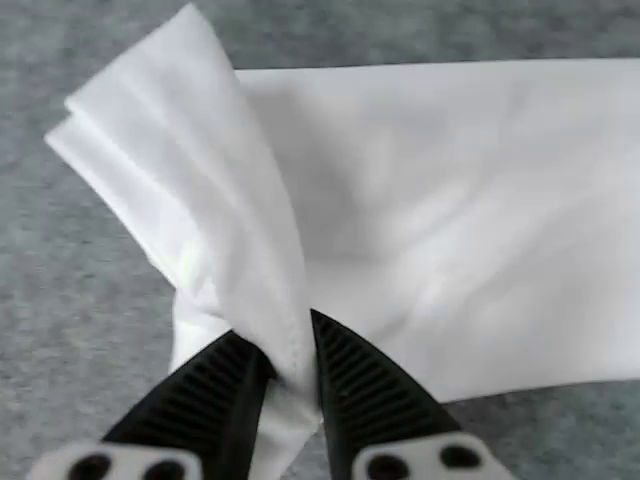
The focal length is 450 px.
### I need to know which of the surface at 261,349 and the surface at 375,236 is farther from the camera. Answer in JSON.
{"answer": "surface at 375,236"}

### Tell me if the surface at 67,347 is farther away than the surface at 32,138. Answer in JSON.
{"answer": true}

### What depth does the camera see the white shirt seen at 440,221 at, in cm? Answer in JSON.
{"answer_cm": 16.1}

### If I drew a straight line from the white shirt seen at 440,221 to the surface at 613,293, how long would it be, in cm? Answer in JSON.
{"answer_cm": 7.9}

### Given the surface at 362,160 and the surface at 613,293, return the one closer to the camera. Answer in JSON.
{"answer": "surface at 362,160"}

